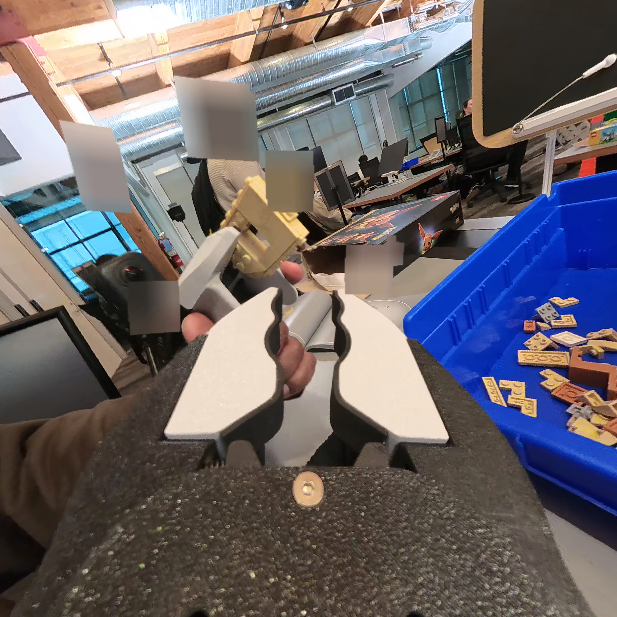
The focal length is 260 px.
the blue bin located at x=500, y=283 distance from lens: 23.6 cm
the point at x=29, y=239 depth from viewpoint: 326.7 cm
the brown sleeve located at x=50, y=467 depth value: 25.9 cm
